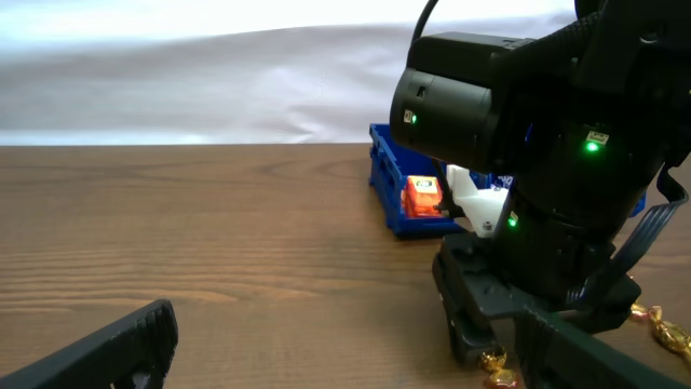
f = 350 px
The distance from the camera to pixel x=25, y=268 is 34.1 centimeters.
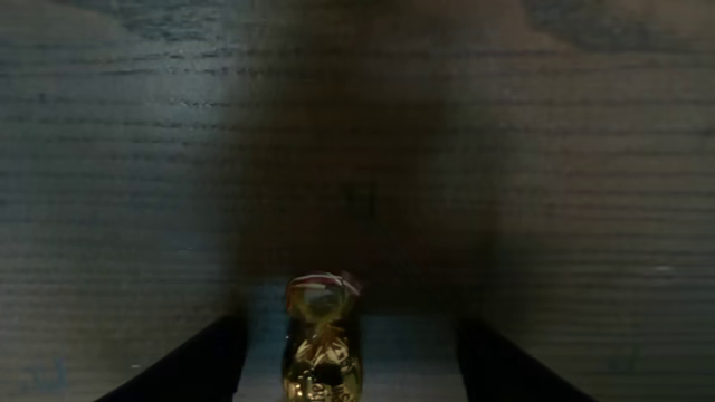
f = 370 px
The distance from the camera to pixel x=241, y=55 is 7.6 centimeters.
